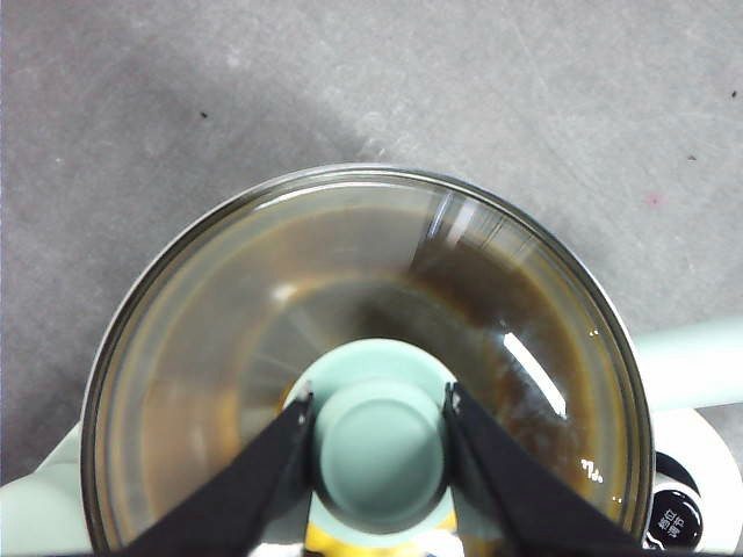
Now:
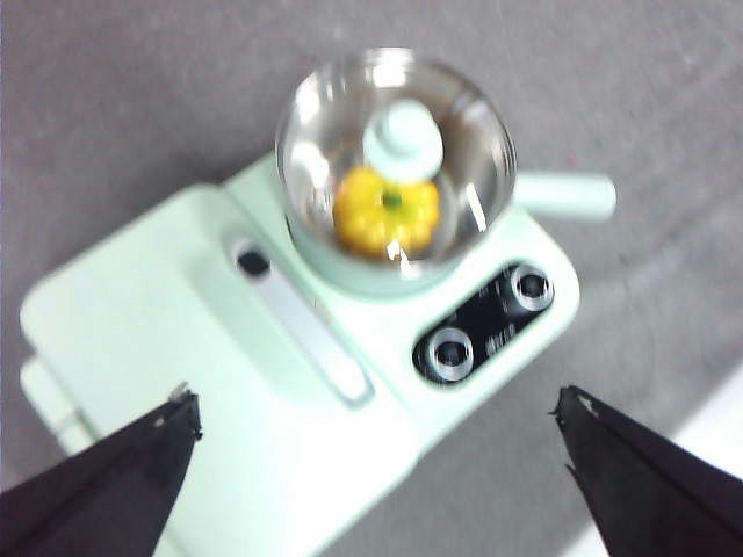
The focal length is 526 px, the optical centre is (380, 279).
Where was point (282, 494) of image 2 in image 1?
out of view
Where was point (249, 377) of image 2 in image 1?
out of view
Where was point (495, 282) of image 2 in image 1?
hidden
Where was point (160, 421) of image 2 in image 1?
on the gripper
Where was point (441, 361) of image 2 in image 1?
out of view
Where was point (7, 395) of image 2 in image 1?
out of view
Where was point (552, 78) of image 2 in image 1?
[597, 60]
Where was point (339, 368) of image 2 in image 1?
out of view
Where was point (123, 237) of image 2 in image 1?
out of view
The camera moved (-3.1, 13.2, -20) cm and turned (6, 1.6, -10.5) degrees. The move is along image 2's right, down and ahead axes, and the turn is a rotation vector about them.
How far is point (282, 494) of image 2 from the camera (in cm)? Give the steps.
Match in image 1: out of view, so can't triangulate
Depth ≈ 33.6 cm
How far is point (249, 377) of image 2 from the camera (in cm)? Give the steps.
Match in image 1: out of view, so can't triangulate
Depth ≈ 35.1 cm
